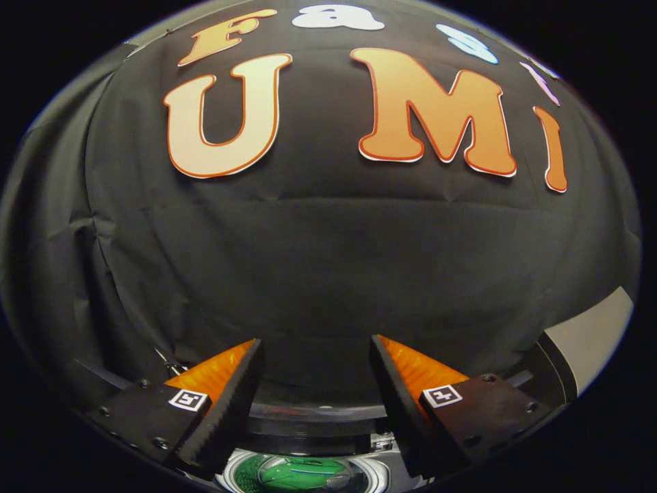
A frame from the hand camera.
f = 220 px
Query: In terms of distance from the camera, does point x=253, y=226 exceed point x=287, y=358?
Result: No
Query: For the black cloth wall located at x=311, y=246 and point x=285, y=159, whose distance to the camera is larger?
Result: The black cloth wall located at x=311, y=246
Query: Estimate the real-world distance between the black cloth wall located at x=311, y=246 and point x=137, y=218. No need to be exact.
Result: 48 cm
Query: What's the range from the camera to point x=187, y=128? No need to be exact.
Result: 33 cm
Query: Point x=347, y=249 — depth? No need to be exact.
Result: 42 cm
Query: What is the depth value of point x=137, y=218? No need to be exact.
Result: 41 cm
Query: Looking at this photo, what's the depth of point x=370, y=168? No need to be exact.
Result: 36 cm
